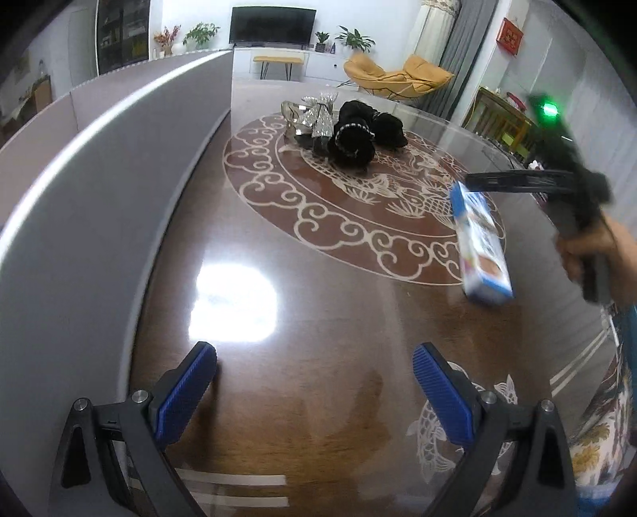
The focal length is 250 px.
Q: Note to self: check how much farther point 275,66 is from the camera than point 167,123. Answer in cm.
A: 176.4 centimeters.
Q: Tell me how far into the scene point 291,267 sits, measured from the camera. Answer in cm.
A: 17.1 centimeters.
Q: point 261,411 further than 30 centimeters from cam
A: No.
